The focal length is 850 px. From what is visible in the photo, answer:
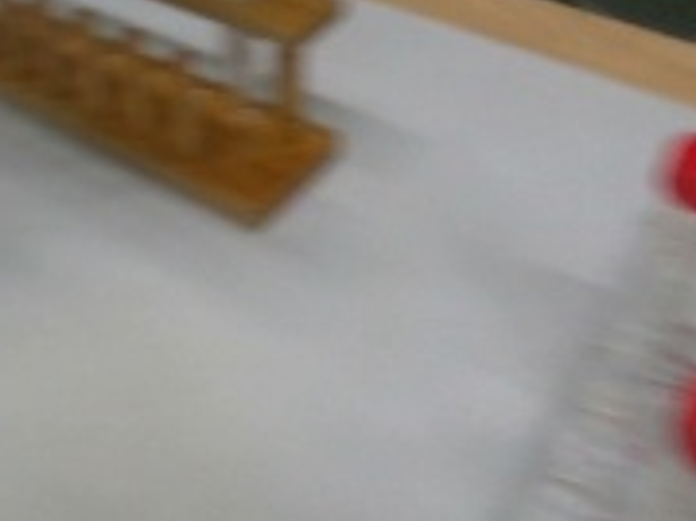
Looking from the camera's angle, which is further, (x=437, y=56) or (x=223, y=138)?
(x=437, y=56)

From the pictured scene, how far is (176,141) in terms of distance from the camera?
393mm

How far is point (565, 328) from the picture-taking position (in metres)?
0.35

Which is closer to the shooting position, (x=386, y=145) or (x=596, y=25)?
(x=386, y=145)

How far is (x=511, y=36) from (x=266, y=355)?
11.85 inches

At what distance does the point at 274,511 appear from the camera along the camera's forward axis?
28.4 cm

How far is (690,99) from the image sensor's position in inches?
19.45

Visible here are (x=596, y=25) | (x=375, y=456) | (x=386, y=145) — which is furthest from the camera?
(x=596, y=25)

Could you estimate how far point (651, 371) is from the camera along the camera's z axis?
33.4 cm

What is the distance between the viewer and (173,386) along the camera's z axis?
0.31 m

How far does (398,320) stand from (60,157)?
0.617ft

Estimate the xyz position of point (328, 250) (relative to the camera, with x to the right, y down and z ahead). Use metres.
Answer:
(-0.010, -0.005, 0.369)

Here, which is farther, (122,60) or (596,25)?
(596,25)

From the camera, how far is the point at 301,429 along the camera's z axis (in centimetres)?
30.6

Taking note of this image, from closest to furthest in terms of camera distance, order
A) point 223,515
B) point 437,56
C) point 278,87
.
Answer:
point 223,515 < point 278,87 < point 437,56

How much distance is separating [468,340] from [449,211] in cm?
7.4

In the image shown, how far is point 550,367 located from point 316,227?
0.11m

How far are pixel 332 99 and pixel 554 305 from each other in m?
0.17

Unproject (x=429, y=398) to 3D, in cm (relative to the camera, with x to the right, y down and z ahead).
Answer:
(2.8, 4.9, 31.9)

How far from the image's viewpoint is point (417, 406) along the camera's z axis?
31.7 cm

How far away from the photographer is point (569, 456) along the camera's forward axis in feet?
1.00

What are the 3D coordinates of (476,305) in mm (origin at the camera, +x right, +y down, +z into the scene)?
(50, 17, 353)

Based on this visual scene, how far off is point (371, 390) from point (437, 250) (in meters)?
0.08
